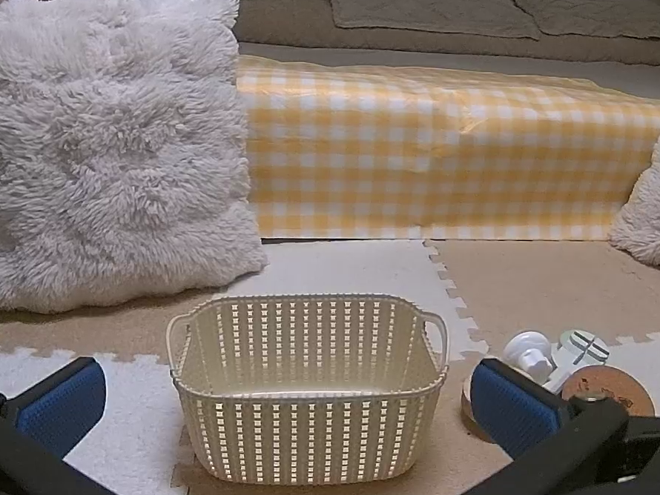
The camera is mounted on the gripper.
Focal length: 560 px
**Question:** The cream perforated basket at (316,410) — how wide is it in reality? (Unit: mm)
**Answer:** Close to 175mm.

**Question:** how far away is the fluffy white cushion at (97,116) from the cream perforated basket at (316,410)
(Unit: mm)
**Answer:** 400mm

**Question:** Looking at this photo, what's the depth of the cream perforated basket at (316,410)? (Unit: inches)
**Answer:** 14in or so.

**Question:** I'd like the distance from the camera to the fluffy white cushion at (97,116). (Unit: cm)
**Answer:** Roughly 57cm from the viewpoint.

